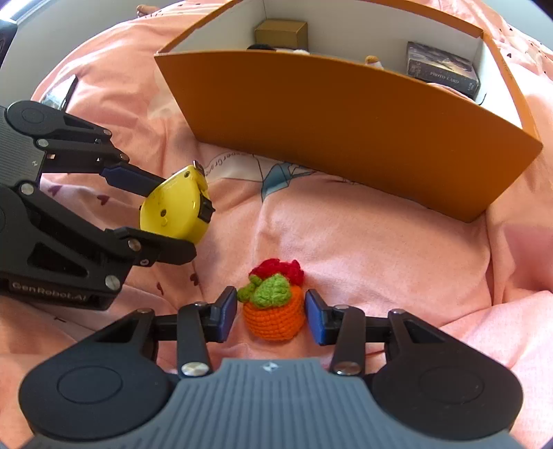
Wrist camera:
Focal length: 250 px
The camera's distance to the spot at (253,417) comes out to 39 millimetres.
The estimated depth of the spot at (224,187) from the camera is 224 millimetres.
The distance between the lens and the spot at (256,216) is 215 millimetres.
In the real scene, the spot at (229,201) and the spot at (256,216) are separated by 30 millimetres, point to point.
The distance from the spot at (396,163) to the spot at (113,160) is 196 millimetres.
